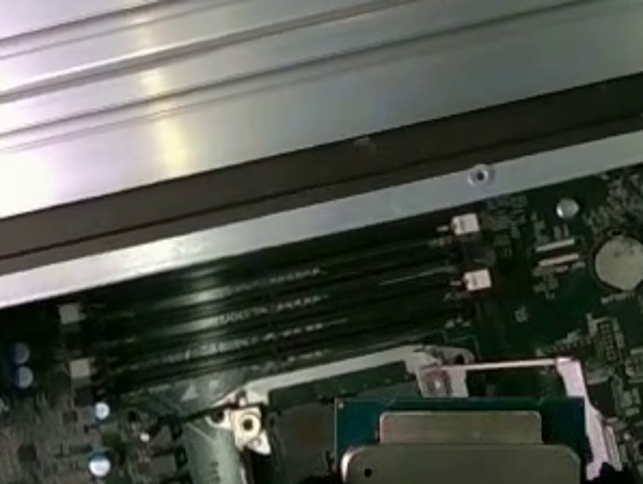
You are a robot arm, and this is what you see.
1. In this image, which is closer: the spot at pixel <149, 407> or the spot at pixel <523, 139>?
The spot at pixel <523, 139>
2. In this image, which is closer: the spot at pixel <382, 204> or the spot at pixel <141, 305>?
The spot at pixel <382, 204>
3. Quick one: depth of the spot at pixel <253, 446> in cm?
Approximately 33.2 centimeters
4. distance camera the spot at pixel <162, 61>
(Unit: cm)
Approximately 36.6 centimeters
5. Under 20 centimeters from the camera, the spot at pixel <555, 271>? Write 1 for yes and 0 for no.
0
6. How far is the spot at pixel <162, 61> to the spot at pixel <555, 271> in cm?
Approximately 18.5 centimeters
